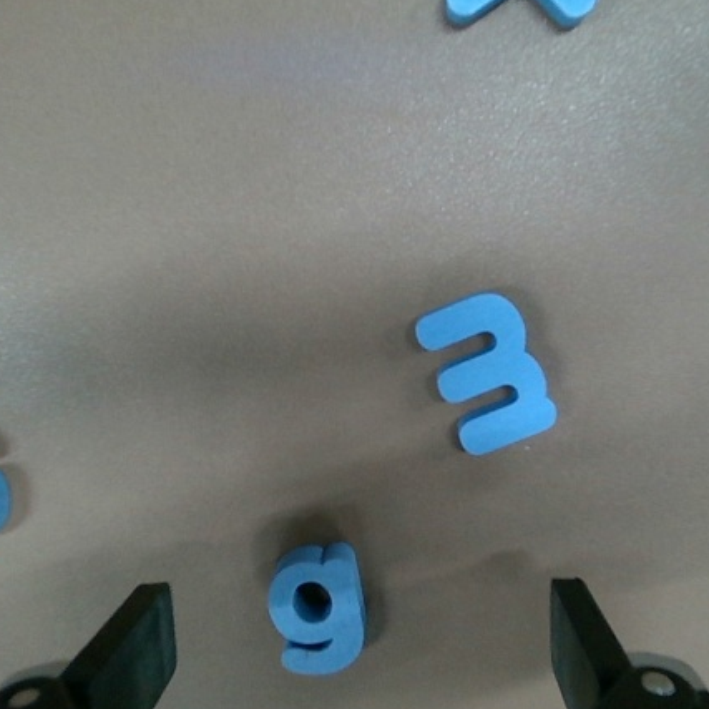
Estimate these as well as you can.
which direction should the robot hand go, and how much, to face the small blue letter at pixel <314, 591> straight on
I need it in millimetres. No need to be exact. 13 left; 4 down
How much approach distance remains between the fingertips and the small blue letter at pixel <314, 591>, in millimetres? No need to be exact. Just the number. 7
